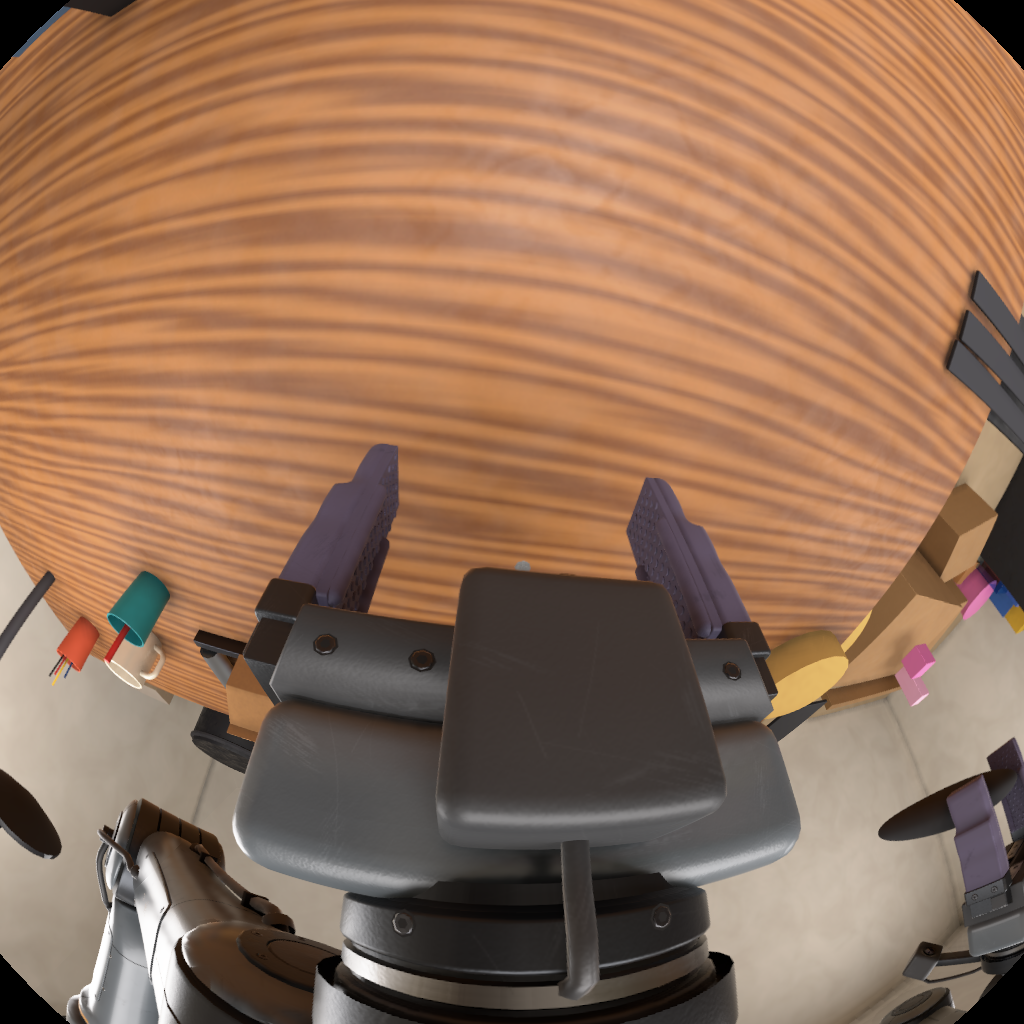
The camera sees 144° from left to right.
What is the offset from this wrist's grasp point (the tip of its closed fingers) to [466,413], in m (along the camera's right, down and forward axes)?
(-0.036, -0.063, 0.129)

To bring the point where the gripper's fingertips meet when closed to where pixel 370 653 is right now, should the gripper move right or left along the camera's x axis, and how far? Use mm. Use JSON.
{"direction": "left", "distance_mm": 28}

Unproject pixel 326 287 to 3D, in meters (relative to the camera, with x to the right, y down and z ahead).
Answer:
(-0.126, -0.153, 0.228)

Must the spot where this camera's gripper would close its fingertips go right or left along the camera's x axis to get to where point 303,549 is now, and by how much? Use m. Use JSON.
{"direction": "left", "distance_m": 0.057}

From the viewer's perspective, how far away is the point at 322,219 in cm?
19.9

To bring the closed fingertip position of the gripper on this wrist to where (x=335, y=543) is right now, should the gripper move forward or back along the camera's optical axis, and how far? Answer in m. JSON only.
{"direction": "back", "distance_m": 0.059}

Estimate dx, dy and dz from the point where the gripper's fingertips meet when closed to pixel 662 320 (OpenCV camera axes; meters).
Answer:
(0.099, -0.122, 0.085)

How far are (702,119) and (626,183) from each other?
3.09 inches

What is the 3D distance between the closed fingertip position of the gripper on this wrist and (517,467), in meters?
0.158

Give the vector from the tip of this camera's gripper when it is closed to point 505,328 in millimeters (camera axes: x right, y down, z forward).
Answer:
(-7, -113, 93)

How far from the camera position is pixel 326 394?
0.904 ft

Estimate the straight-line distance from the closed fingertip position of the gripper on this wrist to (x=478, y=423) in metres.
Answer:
0.148

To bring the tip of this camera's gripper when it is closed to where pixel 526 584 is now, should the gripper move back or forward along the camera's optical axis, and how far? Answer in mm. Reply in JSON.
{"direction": "back", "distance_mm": 104}

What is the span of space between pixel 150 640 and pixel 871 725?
16.171 ft

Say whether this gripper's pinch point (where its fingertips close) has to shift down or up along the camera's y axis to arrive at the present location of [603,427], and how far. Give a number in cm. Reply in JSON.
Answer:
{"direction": "up", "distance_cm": 5.4}

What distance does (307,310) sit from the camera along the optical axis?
0.777ft

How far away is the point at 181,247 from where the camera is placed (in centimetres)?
19.2

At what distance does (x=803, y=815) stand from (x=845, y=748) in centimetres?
89.5

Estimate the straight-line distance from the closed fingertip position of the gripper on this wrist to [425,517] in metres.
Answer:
0.201

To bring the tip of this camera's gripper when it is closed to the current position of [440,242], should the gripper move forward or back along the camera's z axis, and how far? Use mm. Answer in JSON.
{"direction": "forward", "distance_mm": 57}
